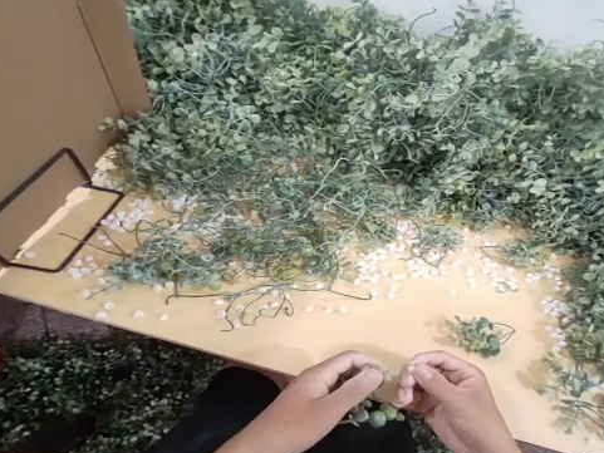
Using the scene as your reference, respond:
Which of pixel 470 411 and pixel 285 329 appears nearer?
pixel 470 411

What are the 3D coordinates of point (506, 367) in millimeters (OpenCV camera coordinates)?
(246, 224, 444)

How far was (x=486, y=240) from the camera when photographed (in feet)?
1.825

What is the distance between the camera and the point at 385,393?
0.361 metres

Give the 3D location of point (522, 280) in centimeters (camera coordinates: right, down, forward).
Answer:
(30.9, 10.1, 51.8)

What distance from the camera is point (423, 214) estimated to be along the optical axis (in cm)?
54.3

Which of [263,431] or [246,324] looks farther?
[246,324]

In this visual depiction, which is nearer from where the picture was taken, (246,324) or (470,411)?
(470,411)

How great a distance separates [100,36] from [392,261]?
17.66 inches

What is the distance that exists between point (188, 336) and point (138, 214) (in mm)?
209

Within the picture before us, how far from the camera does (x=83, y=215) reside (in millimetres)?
508

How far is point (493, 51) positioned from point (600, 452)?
645 millimetres

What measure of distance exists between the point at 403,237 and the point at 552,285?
234 mm

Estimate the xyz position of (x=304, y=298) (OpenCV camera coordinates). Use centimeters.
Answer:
(0.6, 11.0, 46.0)

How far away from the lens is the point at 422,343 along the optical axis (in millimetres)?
441

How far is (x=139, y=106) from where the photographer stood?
1.731 feet

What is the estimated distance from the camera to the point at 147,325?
1.404 feet

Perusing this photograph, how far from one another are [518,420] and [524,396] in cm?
3.3

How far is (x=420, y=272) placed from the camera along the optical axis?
0.504m

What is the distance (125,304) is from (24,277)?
0.359 ft

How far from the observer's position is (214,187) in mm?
528
